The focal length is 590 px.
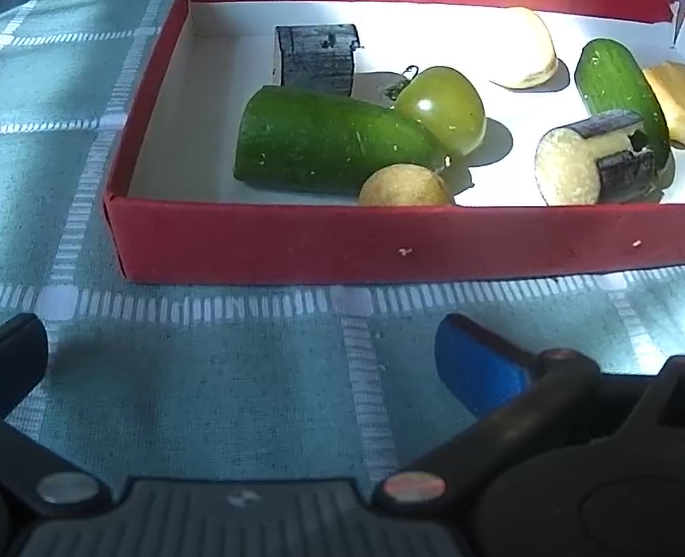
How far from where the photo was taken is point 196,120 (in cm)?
23.2

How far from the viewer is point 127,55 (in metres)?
0.280

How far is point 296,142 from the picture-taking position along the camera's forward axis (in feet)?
0.600

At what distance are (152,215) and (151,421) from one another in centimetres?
5.5

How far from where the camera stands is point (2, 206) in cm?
19.0

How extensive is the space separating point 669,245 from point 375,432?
117 mm

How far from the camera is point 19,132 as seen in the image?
0.735 ft

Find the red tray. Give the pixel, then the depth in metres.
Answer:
(483,238), 0.165 metres

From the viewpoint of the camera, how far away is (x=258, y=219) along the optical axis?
153 mm

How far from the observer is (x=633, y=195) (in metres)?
0.195

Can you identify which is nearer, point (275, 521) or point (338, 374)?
point (275, 521)

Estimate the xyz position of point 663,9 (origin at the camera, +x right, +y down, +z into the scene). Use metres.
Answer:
(0.215, -0.158, 0.312)

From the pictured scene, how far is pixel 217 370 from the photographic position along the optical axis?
157 mm

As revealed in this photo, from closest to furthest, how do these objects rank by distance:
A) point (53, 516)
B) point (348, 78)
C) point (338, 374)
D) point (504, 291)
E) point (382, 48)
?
1. point (53, 516)
2. point (338, 374)
3. point (504, 291)
4. point (348, 78)
5. point (382, 48)

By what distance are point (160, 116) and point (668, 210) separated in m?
0.184

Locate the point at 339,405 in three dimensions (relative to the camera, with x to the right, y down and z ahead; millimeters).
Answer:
(0, 33, 152)

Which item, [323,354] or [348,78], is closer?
[323,354]

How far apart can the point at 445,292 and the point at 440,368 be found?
4.0 centimetres
